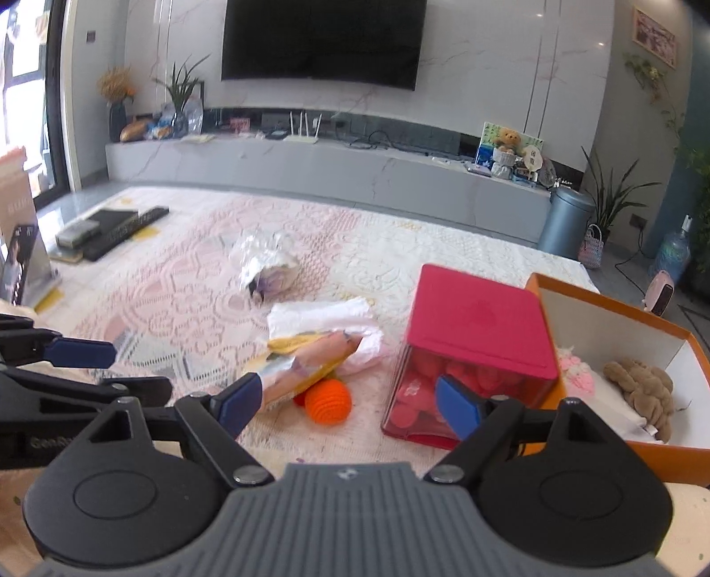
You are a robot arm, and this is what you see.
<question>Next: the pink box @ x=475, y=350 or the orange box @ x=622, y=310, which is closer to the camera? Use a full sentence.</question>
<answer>Comparing the pink box @ x=475, y=350 with the orange box @ x=622, y=310, the nearer to the camera is the pink box.</answer>
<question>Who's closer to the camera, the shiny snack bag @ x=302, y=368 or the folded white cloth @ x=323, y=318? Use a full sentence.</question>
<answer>Checking the shiny snack bag @ x=302, y=368 against the folded white cloth @ x=323, y=318, the one with less depth is the shiny snack bag.</answer>
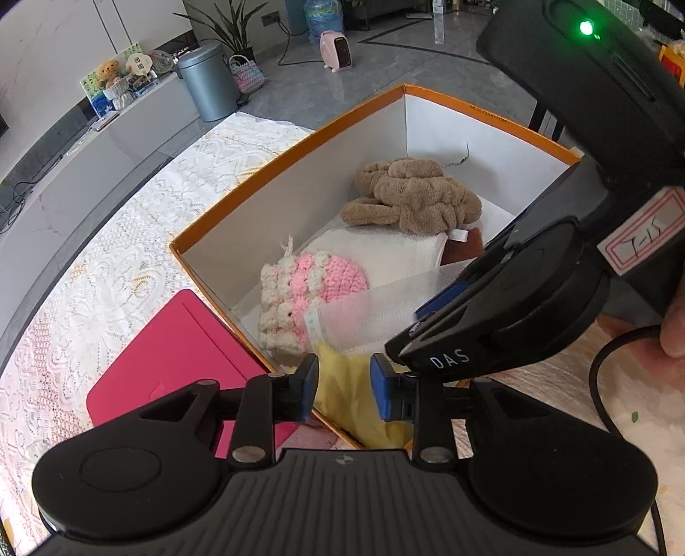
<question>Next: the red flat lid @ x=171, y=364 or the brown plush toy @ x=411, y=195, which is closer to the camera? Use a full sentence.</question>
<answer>Comparing the red flat lid @ x=171, y=364 with the brown plush toy @ x=411, y=195, the nearer to the camera is the red flat lid.</answer>
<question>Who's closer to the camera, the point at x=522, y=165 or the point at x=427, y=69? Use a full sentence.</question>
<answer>Checking the point at x=522, y=165 against the point at x=427, y=69, the one with less depth is the point at x=522, y=165.</answer>
